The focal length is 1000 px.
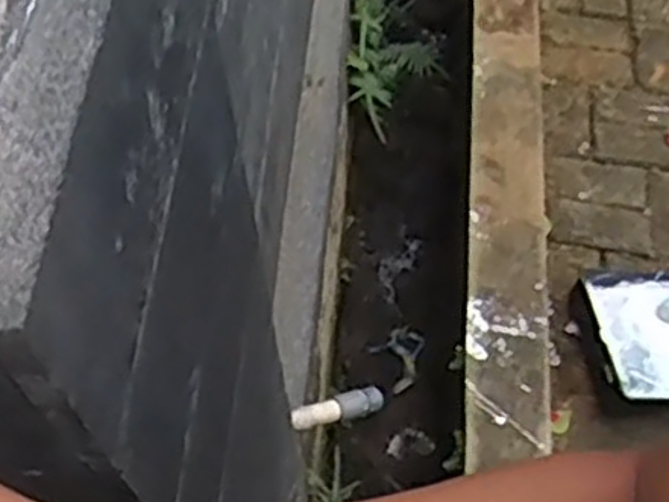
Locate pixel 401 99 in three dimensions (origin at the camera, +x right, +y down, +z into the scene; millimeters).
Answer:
(180, -410, 2705)

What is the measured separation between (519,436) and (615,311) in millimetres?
412

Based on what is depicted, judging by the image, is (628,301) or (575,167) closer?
(628,301)

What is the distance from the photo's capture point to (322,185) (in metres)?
1.92

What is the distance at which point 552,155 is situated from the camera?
210.6 cm

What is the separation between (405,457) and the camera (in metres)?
2.19

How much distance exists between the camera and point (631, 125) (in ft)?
7.07

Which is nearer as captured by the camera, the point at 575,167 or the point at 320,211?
the point at 320,211

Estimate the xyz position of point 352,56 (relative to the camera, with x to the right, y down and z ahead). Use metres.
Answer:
(0.040, -0.436, 2.242)

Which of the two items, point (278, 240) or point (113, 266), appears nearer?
point (113, 266)

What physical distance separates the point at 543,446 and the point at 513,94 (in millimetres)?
707

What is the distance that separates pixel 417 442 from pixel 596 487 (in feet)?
6.06

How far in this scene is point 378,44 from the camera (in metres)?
2.36

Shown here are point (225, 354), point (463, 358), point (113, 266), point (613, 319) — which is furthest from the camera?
point (613, 319)

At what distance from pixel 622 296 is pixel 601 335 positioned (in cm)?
10.4

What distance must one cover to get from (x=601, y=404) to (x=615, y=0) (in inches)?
40.20

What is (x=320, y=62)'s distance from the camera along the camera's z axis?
204.3 centimetres

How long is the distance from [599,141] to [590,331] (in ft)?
1.53

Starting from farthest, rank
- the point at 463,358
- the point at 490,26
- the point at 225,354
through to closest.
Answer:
the point at 490,26 → the point at 463,358 → the point at 225,354

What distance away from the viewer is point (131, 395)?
1.627ft

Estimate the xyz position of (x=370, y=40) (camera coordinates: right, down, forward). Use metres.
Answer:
(0.085, -0.495, 2.348)

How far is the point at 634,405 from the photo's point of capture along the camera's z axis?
1734mm

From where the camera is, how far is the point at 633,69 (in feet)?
7.36
